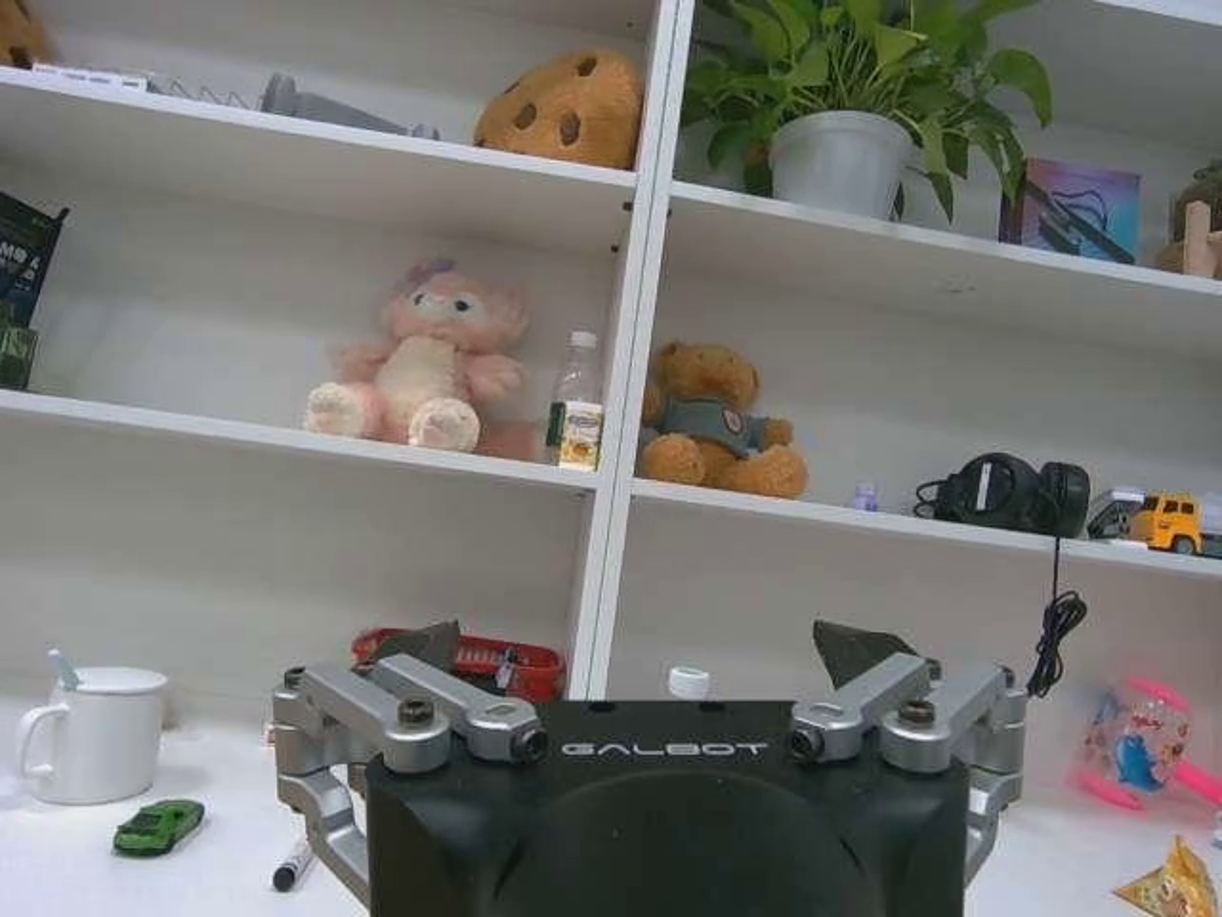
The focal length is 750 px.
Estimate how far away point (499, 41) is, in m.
1.061
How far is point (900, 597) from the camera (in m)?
1.074
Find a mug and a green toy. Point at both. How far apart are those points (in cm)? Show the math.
Mug: at (94, 734), depth ≈ 60.9 cm
Green toy: at (159, 826), depth ≈ 55.4 cm
Difference in the image plane ≈ 9.9 cm
Depth difference = 60.9 − 55.4 = 5.5 cm
Total distance = √(difference in the image plane² + depth difference²) = √(9.9² + 5.5²) = 11.3 cm
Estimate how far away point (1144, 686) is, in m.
1.046
